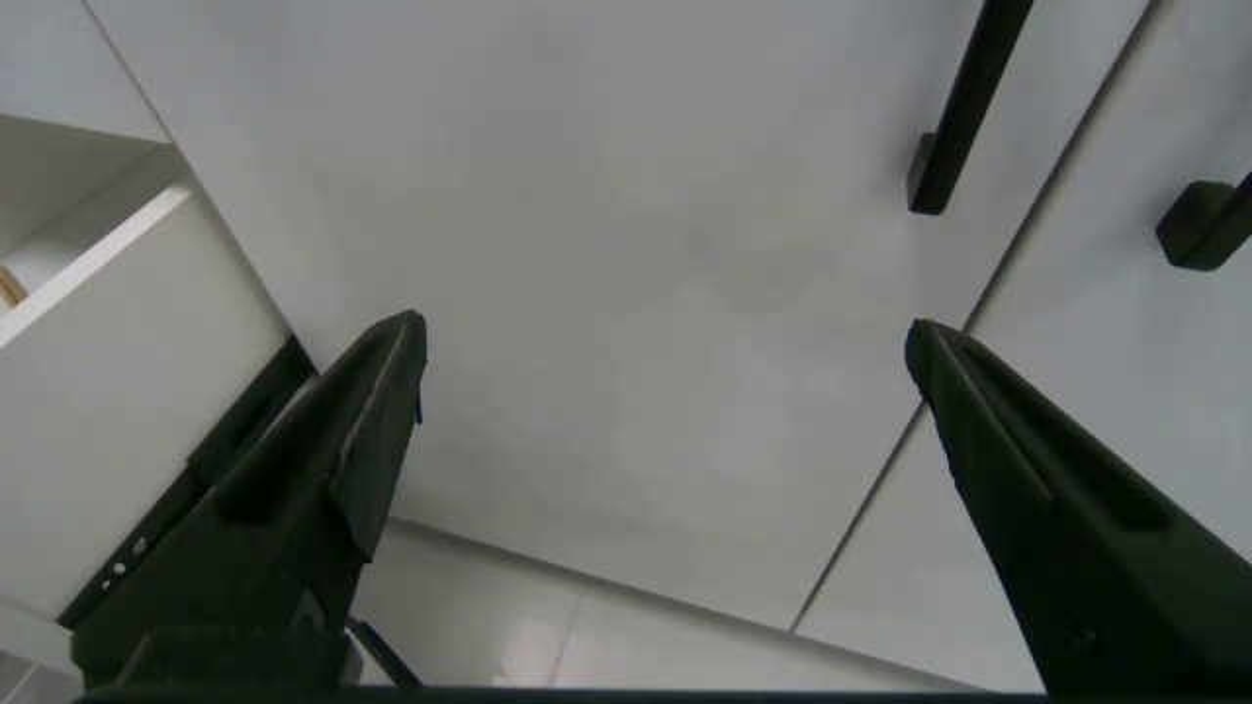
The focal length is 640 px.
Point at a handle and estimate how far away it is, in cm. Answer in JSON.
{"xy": [1206, 223], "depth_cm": 20.3}
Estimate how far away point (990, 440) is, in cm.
9.7
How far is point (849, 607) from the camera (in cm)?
51.0
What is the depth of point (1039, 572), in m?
0.086
